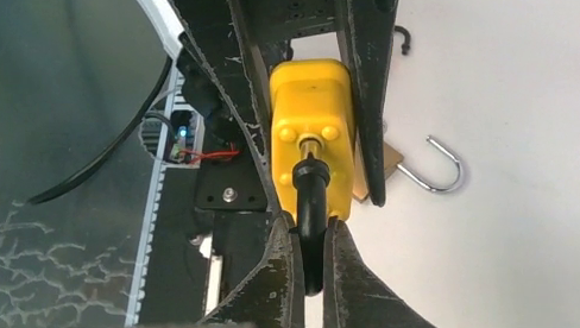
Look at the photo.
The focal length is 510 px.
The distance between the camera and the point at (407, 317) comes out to 3.1 in.
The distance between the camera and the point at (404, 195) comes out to 19.8 in.
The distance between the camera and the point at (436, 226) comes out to 19.1 in.
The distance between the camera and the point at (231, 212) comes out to 19.7 in.
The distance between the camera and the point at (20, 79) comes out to 23.6 in.
